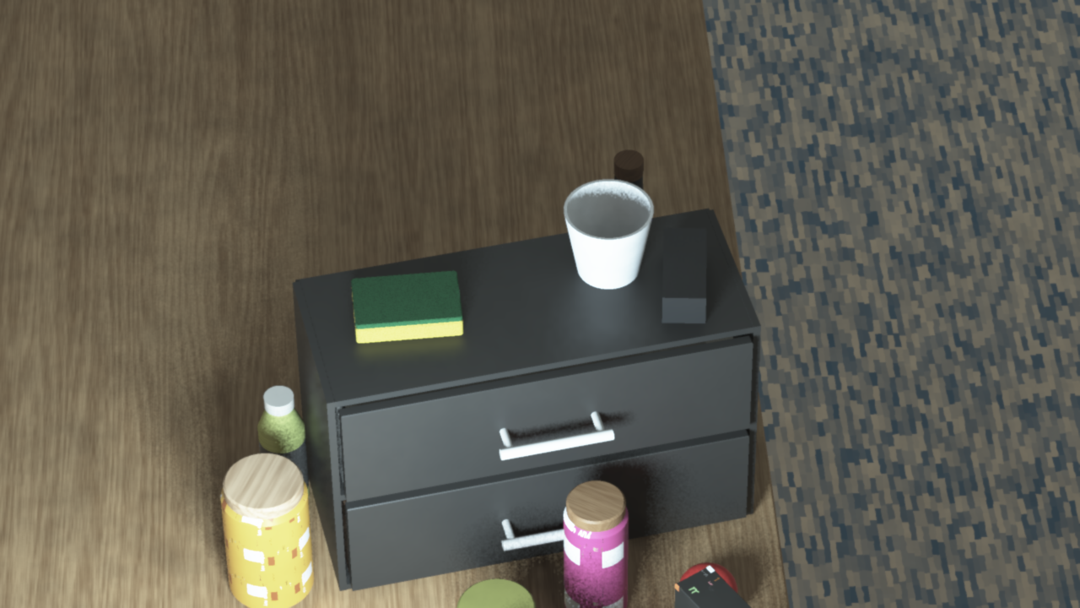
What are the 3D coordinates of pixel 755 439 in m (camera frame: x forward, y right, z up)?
(3.843, 0.216, -0.136)

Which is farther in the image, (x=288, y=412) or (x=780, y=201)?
(x=780, y=201)

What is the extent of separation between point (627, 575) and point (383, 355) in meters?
0.332

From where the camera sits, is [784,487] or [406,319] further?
[784,487]

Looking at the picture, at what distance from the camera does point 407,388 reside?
3.677 metres

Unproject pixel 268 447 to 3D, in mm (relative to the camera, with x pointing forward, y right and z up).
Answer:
(3869, -274, -145)

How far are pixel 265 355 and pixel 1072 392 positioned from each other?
157.7cm

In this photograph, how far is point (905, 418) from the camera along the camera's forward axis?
5.254 m

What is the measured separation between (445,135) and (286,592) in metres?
0.731

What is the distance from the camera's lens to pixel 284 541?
3760 millimetres

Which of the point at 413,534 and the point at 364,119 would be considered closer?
the point at 413,534

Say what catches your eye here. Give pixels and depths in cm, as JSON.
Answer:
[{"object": "sponge", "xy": [407, 306], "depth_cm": 372.2}, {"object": "cup", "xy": [608, 230], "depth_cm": 380.4}]

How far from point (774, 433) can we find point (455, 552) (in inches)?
57.53

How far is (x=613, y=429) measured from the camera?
12.357 ft

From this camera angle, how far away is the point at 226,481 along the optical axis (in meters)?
3.754

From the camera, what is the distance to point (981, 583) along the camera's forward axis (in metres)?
5.035

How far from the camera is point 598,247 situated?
12.209 ft

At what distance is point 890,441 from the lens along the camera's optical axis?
5.223 m
